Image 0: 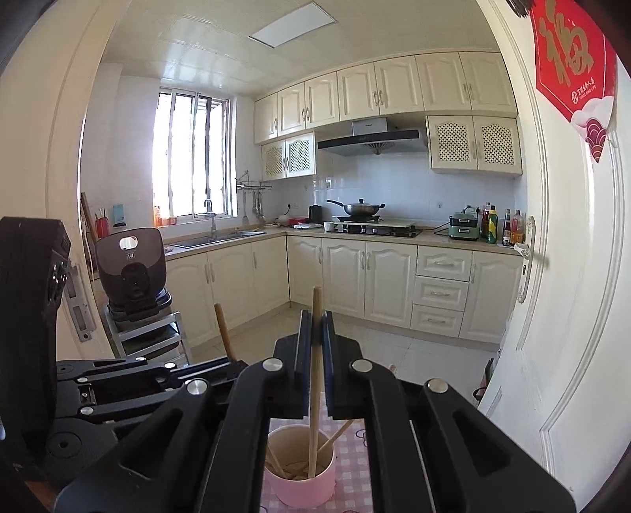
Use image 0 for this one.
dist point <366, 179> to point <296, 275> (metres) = 1.15
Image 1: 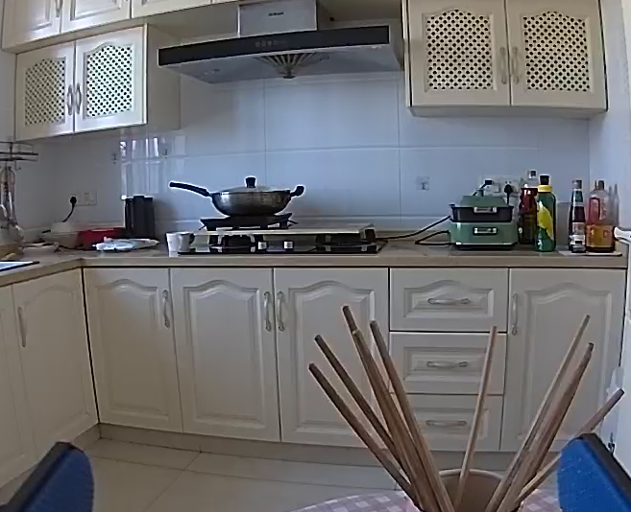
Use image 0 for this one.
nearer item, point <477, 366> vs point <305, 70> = point <477, 366>
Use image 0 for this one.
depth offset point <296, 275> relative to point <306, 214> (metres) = -0.43
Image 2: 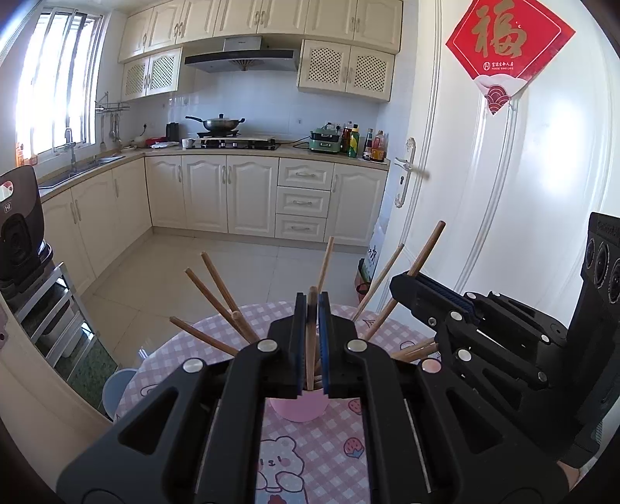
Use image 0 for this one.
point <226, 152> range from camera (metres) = 2.30
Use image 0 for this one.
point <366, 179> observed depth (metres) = 2.26
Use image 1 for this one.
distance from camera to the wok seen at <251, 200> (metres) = 2.27
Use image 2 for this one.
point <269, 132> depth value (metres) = 2.04
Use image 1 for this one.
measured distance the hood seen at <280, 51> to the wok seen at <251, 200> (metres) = 0.58
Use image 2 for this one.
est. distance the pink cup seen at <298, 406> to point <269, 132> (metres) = 2.20
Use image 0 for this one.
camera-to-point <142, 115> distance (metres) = 1.40
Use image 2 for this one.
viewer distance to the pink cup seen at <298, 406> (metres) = 0.21
